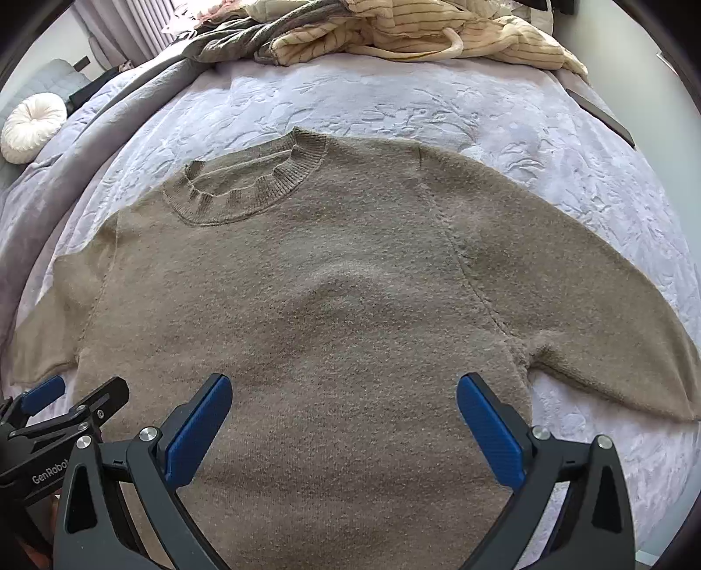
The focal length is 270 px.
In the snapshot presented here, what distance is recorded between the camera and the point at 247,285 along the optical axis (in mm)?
188

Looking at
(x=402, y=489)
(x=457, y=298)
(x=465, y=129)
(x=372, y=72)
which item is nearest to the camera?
(x=402, y=489)

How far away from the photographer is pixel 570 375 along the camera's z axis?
0.14 metres

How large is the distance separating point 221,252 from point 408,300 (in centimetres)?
14.9

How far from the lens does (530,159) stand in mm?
198

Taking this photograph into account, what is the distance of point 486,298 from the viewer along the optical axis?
0.16 m

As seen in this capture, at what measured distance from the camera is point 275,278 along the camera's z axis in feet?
0.61

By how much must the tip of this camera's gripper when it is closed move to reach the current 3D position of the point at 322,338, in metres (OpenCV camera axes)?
(-0.015, -0.012, 0.039)

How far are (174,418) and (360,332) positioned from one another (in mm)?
118

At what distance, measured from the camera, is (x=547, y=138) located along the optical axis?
20.1 centimetres

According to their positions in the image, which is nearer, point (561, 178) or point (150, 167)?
point (561, 178)

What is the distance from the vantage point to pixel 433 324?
16.2cm

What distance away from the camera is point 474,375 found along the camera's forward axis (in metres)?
0.10

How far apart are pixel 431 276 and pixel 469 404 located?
0.10 meters

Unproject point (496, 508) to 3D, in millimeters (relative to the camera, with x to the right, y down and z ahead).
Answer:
(99, 137, 116)

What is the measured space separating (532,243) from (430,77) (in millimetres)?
253

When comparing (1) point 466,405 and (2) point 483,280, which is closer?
(1) point 466,405

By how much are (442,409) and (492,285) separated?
0.291ft

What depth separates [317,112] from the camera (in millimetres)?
234

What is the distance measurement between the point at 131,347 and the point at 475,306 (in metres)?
0.28

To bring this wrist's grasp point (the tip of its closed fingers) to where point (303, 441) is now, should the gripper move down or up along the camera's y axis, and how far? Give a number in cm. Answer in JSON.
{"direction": "down", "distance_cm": 4.9}

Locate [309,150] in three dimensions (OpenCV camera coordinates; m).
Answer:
(-0.031, -0.133, 0.214)

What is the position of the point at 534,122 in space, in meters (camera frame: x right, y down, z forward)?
(0.228, -0.212, 0.210)

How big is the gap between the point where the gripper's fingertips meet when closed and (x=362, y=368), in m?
0.03

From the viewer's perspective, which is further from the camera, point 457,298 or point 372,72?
point 372,72

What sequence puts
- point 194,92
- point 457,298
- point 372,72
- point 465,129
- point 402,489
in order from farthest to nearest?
point 194,92, point 372,72, point 465,129, point 457,298, point 402,489

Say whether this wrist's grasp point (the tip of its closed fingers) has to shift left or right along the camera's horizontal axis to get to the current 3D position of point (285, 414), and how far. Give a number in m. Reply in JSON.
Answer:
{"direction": "left", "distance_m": 0.038}
